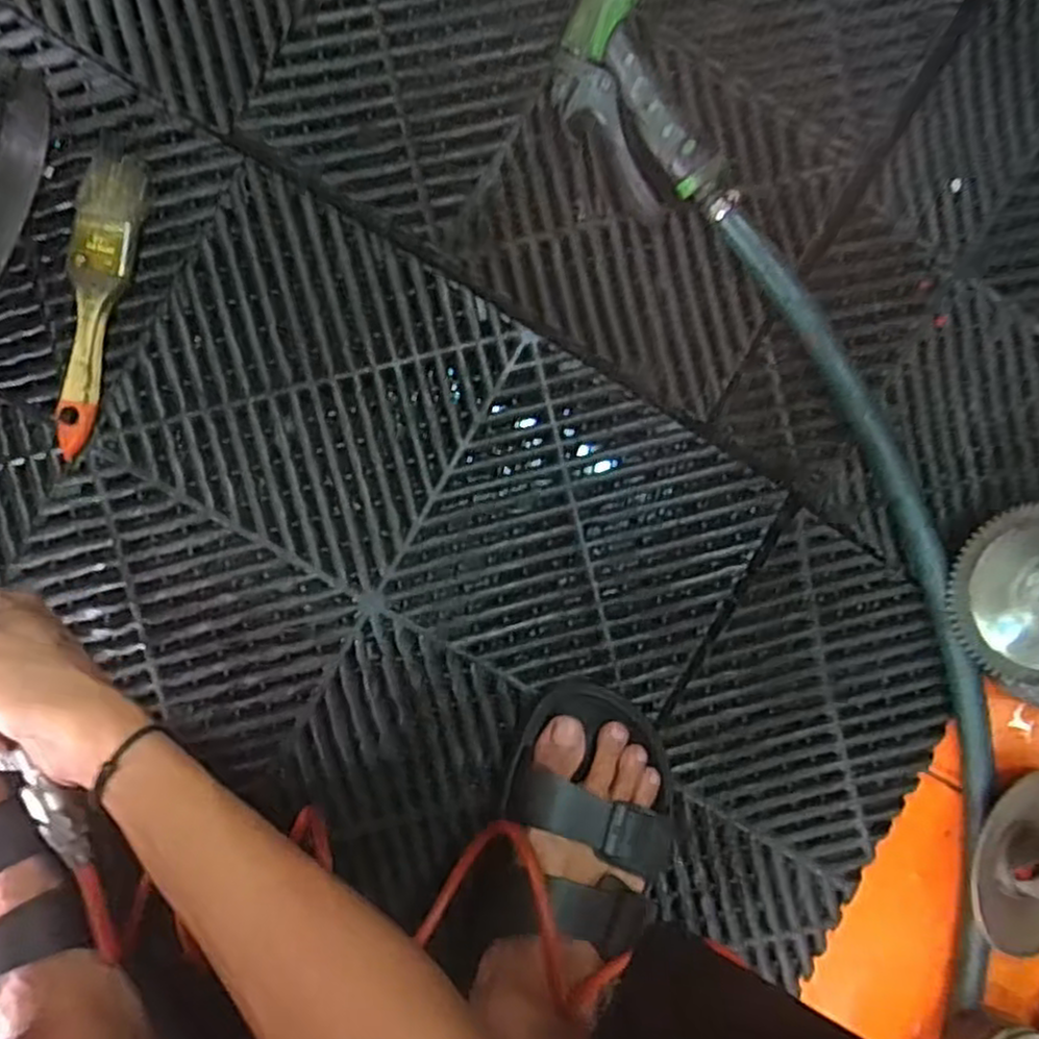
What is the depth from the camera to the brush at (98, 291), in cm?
47.9
